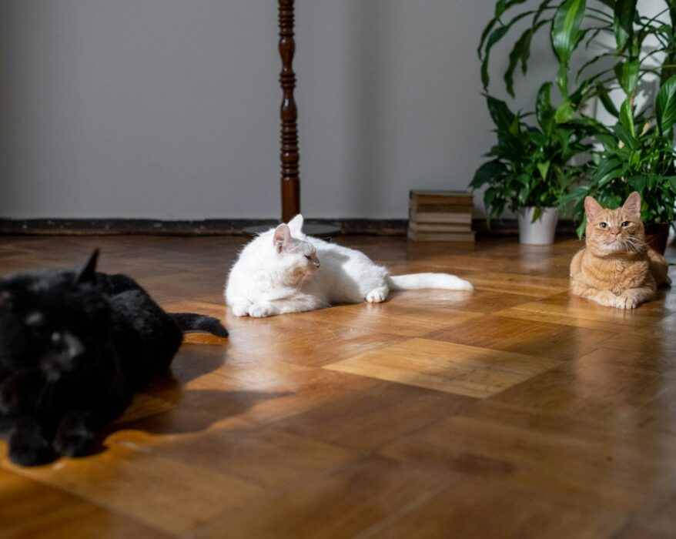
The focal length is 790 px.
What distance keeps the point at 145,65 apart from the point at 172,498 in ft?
11.3

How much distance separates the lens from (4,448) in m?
1.13

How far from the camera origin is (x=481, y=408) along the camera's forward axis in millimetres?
1333

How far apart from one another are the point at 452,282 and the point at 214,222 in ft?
6.38

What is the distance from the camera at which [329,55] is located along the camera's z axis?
411 cm

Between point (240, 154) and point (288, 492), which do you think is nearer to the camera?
point (288, 492)

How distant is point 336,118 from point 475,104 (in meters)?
0.75

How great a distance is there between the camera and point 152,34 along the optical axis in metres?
4.01

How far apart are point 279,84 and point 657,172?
1937mm

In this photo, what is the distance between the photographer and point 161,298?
2.33 m

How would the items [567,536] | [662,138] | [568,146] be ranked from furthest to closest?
[568,146] > [662,138] > [567,536]

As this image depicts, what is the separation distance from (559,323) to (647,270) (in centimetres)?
54

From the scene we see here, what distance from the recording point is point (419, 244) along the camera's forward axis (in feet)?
12.6

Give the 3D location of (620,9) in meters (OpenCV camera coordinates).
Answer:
(1.14, -1.05, 3.17)

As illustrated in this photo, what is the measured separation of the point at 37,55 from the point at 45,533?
3594 millimetres

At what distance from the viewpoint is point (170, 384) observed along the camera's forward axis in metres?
1.46

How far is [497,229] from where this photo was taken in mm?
4227

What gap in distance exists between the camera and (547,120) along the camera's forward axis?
146 inches

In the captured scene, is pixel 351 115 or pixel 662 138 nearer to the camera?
pixel 662 138

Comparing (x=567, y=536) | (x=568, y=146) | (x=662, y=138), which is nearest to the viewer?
(x=567, y=536)

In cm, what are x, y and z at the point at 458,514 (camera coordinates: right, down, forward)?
(14, 29, 93)

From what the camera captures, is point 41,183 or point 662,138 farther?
point 41,183

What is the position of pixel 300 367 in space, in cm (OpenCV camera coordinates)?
(-8, 20, 159)
